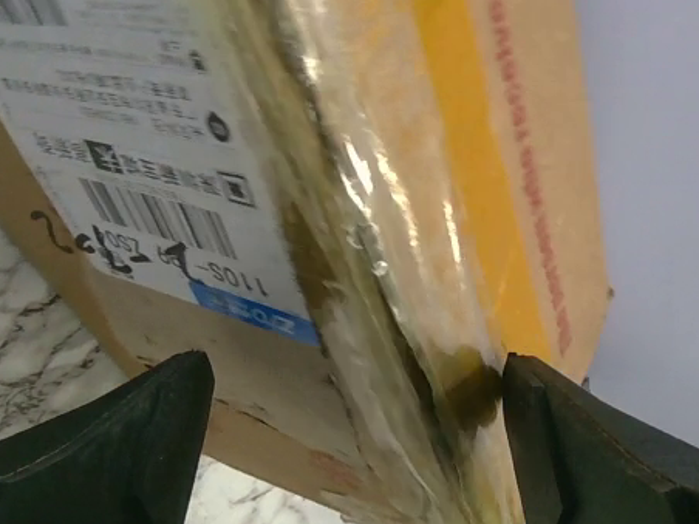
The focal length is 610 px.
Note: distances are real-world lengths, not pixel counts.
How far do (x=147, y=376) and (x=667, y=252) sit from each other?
2.020 feet

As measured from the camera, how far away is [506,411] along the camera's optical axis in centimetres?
14.3

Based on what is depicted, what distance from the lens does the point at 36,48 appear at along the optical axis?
0.124 m

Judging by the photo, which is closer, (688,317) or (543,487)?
(543,487)

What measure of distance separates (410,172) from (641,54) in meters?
0.549

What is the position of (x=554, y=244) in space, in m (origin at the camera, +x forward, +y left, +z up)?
(0.181, -0.062, 0.005)

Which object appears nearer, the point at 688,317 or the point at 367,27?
the point at 367,27

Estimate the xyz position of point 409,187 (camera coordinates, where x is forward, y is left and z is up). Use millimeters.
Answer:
(114, -11, 14)

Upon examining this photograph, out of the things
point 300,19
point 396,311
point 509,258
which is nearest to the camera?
point 300,19

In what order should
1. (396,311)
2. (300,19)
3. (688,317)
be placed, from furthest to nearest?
1. (688,317)
2. (396,311)
3. (300,19)

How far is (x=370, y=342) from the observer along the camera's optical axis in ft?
0.396

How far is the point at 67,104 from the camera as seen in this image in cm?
13.0

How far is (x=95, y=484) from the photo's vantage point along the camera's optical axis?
0.089 m

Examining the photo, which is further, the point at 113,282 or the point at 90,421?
the point at 113,282

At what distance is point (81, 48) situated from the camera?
117 millimetres

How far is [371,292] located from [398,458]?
5.1 centimetres

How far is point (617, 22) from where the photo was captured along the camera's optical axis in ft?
1.852

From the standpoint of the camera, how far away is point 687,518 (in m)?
0.058

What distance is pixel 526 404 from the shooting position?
0.406ft

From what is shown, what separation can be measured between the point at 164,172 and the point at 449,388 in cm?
7.5

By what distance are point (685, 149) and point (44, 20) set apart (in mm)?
592

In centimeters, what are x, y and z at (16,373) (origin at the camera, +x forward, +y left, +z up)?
(19.7, 10.7, -3.6)

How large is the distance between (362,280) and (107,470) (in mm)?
53
